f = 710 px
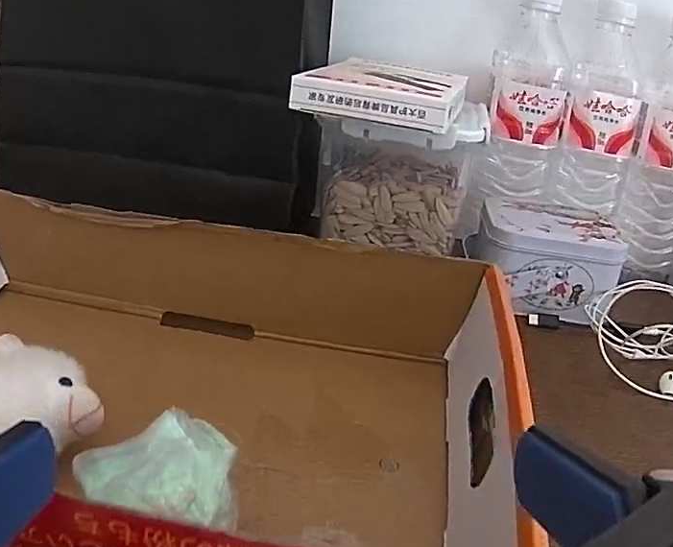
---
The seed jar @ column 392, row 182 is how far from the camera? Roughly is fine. 508 mm
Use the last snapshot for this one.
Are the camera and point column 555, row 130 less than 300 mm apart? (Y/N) N
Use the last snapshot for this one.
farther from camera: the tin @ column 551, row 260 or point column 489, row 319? the tin @ column 551, row 260
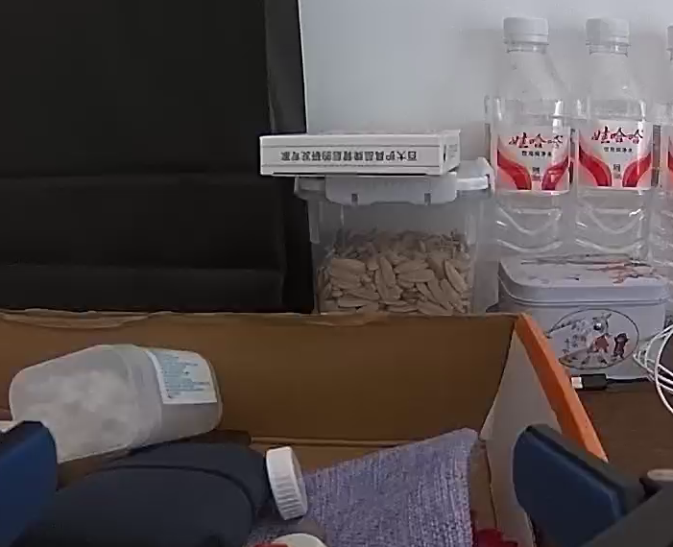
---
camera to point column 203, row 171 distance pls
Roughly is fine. 449 mm
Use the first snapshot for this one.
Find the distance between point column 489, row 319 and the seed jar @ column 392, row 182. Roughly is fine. 172 mm
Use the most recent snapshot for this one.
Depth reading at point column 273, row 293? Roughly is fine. 460 mm
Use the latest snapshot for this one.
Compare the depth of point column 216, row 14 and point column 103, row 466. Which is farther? point column 216, row 14
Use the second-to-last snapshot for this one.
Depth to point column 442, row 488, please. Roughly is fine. 332 mm
